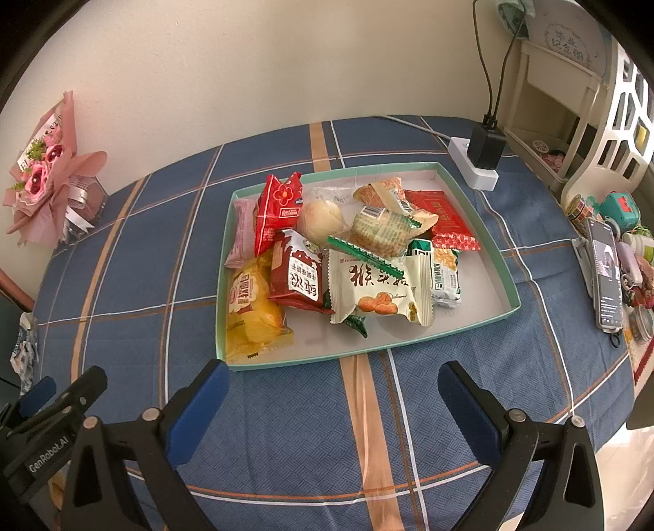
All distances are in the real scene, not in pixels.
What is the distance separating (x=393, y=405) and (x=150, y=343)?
27.4 centimetres

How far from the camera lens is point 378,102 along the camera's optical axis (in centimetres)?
41.4

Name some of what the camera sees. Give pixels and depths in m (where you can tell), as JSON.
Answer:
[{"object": "phone", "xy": [607, 274]}, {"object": "black charger", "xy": [486, 149], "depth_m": 0.262}, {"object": "white power strip", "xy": [472, 170], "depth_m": 0.296}, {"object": "blue plaid cloth", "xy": [285, 408], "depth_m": 0.199}]

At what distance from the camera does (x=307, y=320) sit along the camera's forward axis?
0.235m

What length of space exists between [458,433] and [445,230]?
0.651 feet

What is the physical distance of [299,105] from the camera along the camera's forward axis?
406 mm

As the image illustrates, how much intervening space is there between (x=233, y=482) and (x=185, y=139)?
60.2 centimetres

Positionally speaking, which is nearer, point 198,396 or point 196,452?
point 198,396

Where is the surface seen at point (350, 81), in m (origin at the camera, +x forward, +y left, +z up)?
(0.372, -0.039, 0.406)

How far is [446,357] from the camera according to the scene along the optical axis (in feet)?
0.677

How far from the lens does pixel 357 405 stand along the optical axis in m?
0.195

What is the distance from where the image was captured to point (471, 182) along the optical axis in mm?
307

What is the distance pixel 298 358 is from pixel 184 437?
6.32 inches

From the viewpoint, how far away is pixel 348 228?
0.229 meters

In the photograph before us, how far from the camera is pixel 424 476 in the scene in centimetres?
15.6

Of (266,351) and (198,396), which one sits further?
(266,351)

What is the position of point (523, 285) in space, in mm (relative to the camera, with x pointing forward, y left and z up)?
(231, -225, 2)

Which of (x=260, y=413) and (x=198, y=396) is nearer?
(x=198, y=396)
